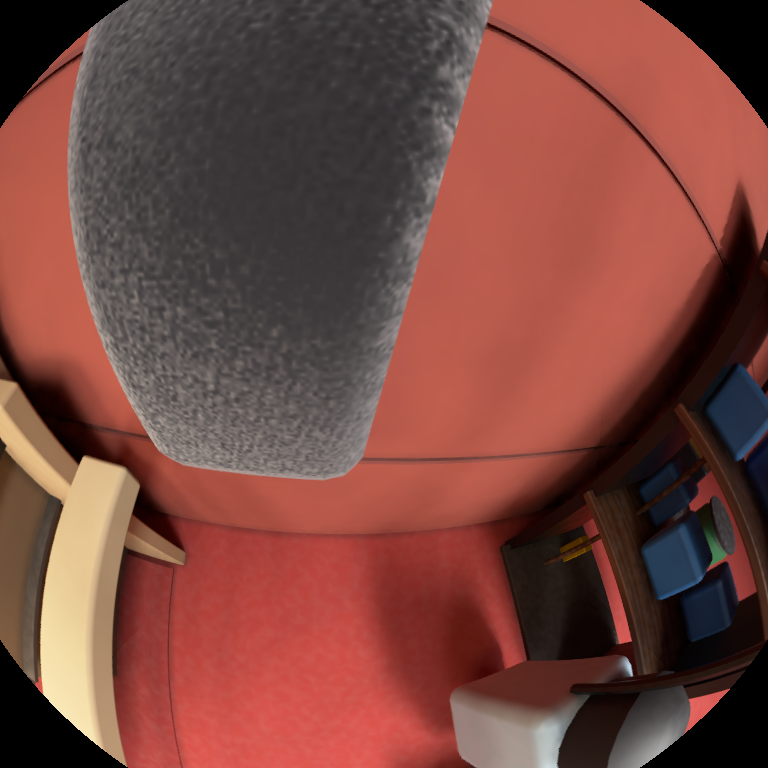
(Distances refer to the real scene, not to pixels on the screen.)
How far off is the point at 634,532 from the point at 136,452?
5.905ft

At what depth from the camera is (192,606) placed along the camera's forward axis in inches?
27.66

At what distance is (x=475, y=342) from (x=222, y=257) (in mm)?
418

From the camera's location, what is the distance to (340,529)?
43.50 inches

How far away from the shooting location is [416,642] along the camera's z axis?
32.25 inches

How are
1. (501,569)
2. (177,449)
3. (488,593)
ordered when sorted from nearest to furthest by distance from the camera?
1. (177,449)
2. (488,593)
3. (501,569)

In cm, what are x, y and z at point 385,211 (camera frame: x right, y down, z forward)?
(0.1, -12.5, 17.4)

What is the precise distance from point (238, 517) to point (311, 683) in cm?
78.4

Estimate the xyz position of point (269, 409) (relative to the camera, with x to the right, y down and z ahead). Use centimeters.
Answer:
(-12.8, 2.9, 29.3)

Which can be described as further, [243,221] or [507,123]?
[507,123]

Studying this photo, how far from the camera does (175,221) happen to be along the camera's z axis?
0.471ft

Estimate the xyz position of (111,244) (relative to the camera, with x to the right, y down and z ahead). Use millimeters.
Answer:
(-236, -121, 135)

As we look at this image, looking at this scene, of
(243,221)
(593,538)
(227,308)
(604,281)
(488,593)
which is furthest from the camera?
(488,593)

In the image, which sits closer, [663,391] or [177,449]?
[177,449]

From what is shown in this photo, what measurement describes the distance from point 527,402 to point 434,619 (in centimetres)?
105.1

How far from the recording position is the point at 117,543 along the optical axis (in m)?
0.21

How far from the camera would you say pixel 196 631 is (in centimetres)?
62.5

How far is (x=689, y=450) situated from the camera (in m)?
1.12

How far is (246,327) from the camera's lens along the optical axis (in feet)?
0.72

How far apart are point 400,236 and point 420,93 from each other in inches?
4.55

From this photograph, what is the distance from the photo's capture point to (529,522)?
135.7 cm

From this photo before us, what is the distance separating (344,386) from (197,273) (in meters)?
0.18
